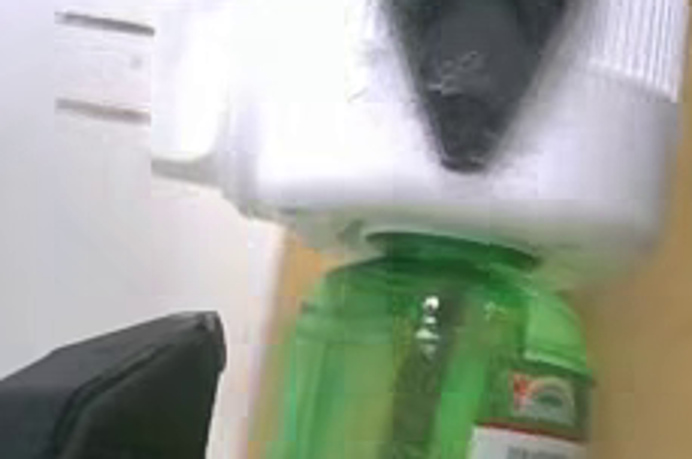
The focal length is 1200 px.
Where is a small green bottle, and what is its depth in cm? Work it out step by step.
Pixel: (433, 421)
Edges: (284, 366), (586, 410)
Size in pixels = sqrt((586 - 284)^2 + (410 - 366)^2) = 305 px
True size ≈ 3.1 cm
Depth = focal length * true size / size in pixels = 1200 * 3.1 / 305 = 12.2 cm
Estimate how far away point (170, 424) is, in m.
0.090
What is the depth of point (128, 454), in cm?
8.1
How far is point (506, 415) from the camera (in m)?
0.115
